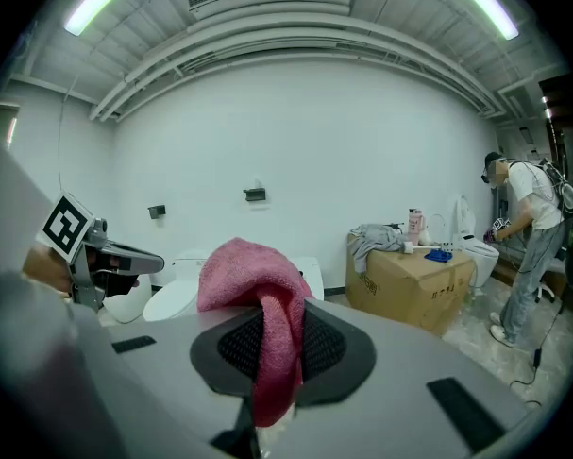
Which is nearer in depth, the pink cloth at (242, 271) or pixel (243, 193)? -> the pink cloth at (242, 271)
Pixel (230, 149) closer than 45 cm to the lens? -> no
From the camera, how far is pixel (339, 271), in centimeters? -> 129.2 cm
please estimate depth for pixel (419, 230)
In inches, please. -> 29.2 in
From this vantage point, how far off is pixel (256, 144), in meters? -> 1.082 m
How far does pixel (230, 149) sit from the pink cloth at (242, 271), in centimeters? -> 132.1 cm
